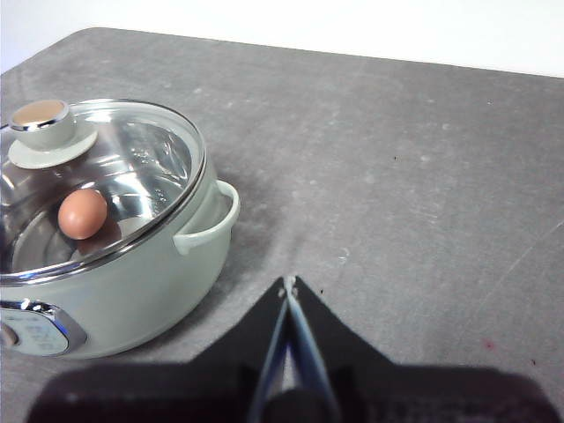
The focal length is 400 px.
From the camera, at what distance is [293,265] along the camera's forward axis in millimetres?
433

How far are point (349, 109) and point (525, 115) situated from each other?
25.8 cm

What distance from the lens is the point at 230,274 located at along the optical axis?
0.43 meters

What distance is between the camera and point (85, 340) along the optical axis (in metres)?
0.32

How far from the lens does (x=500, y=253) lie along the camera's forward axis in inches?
16.74

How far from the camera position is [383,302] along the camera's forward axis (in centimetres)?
39.5

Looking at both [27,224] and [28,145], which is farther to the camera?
[27,224]

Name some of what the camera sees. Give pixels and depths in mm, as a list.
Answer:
- reddish-brown egg (84,214): 387 mm
- pot (132,272): 300 mm

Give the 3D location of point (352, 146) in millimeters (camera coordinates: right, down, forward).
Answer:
(91, -91, 567)

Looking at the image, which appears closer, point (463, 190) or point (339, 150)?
point (463, 190)

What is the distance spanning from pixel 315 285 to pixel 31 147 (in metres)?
0.28

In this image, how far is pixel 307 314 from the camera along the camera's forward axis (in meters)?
0.10

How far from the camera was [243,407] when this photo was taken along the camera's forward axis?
62 millimetres

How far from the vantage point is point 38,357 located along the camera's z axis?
1.239ft

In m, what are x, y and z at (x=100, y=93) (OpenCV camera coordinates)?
(-0.339, -0.209, 0.717)

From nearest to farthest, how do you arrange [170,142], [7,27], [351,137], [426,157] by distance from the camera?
[170,142] < [426,157] < [351,137] < [7,27]

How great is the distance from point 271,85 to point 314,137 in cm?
17.2

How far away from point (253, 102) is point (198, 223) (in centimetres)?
38.5
